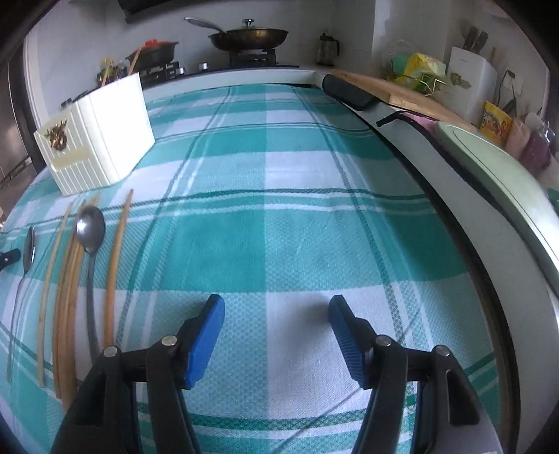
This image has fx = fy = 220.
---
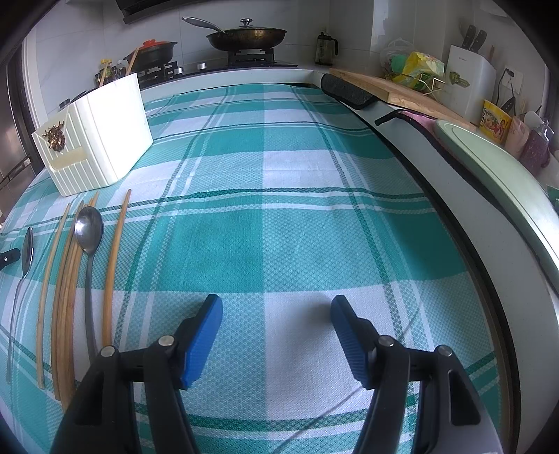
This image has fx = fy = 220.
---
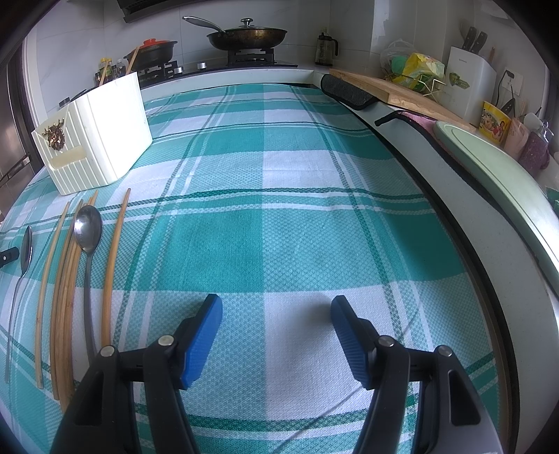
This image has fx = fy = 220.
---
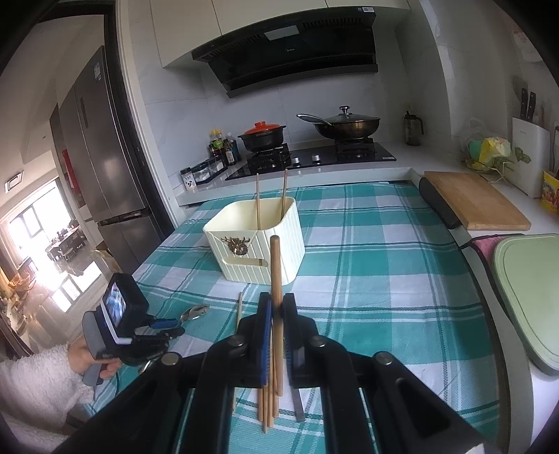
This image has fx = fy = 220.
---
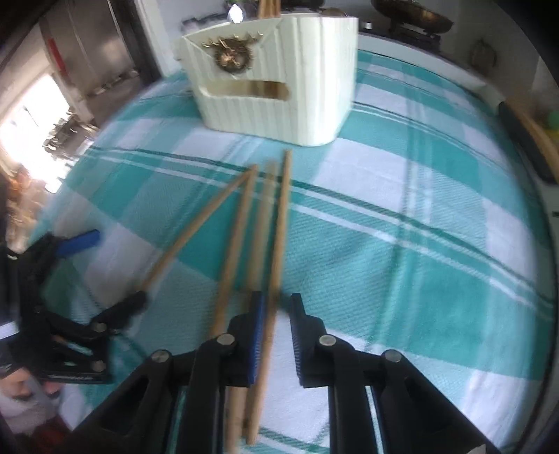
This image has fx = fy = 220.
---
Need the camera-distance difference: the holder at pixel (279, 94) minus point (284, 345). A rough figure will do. 3 cm
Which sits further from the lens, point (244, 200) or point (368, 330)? point (244, 200)
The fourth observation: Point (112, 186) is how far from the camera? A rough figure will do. 99 cm
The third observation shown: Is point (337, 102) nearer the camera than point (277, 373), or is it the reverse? point (277, 373)
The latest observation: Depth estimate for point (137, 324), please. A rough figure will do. 13 cm
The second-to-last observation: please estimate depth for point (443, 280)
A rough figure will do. 30 cm
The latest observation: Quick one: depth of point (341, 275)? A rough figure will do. 13 cm
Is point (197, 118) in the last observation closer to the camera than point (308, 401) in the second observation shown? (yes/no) no
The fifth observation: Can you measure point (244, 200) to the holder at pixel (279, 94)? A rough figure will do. 10 cm
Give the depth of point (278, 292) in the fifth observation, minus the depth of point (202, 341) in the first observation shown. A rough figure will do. 6 cm
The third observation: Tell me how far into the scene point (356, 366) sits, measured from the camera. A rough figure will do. 7 cm
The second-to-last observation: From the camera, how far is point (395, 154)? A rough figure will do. 79 cm
